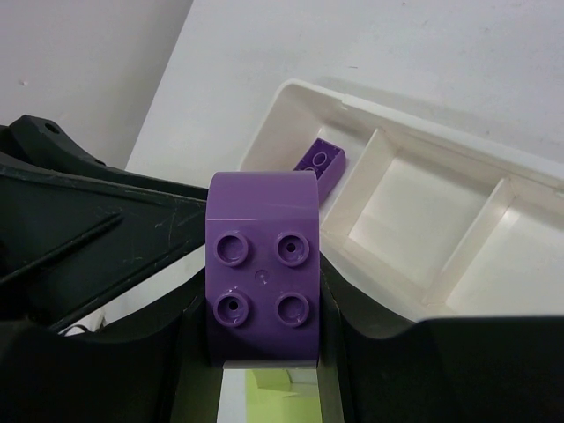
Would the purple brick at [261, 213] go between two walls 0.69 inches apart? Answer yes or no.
no

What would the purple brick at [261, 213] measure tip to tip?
2.2 inches

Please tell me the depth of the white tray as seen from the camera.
9.1 inches

